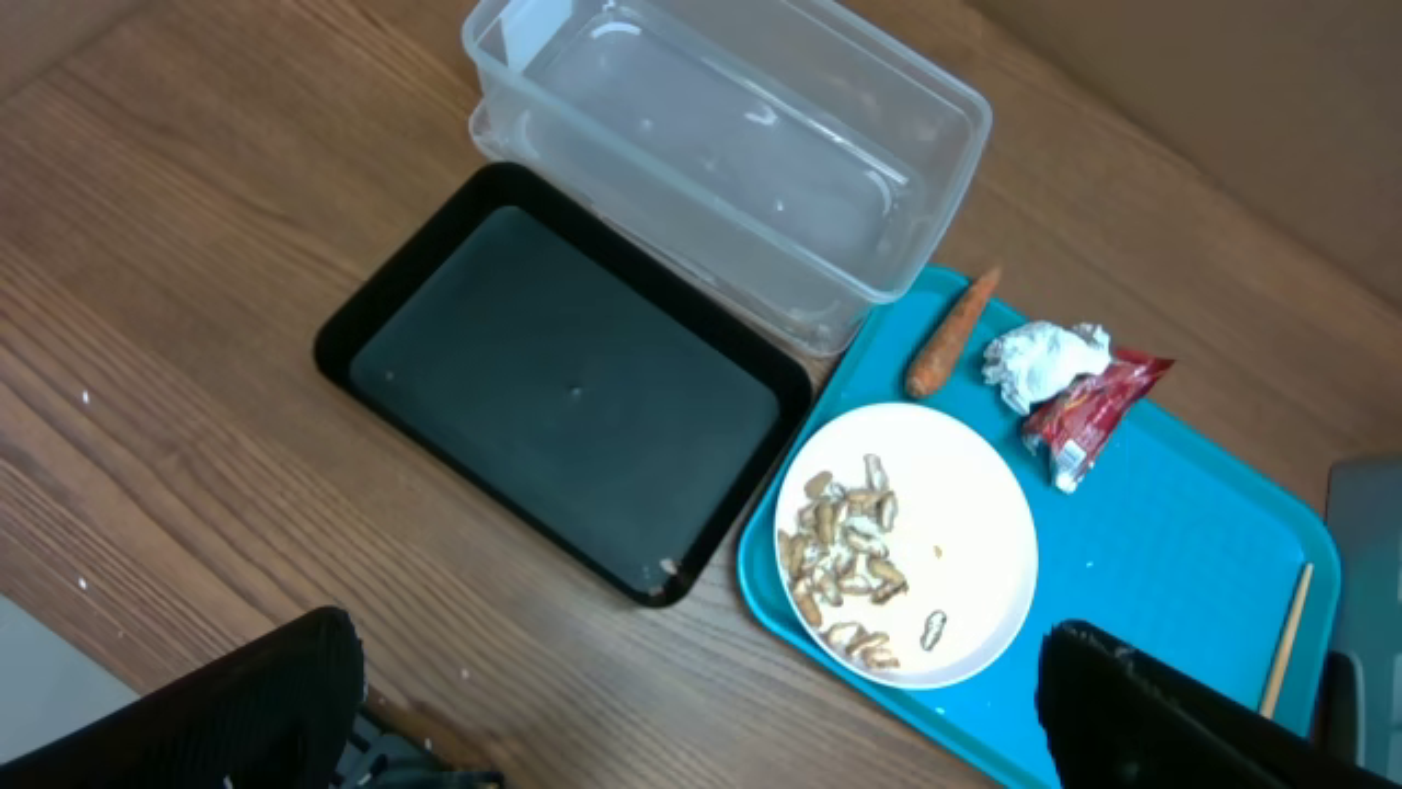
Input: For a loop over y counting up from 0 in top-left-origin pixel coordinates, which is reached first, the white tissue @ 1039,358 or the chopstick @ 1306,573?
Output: the white tissue
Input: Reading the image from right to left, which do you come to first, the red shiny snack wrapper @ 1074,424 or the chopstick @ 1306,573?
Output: the chopstick
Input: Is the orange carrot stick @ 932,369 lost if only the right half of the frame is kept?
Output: no
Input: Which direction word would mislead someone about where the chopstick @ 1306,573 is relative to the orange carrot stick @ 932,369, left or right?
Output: left
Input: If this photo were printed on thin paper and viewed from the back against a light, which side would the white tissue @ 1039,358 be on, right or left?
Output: left
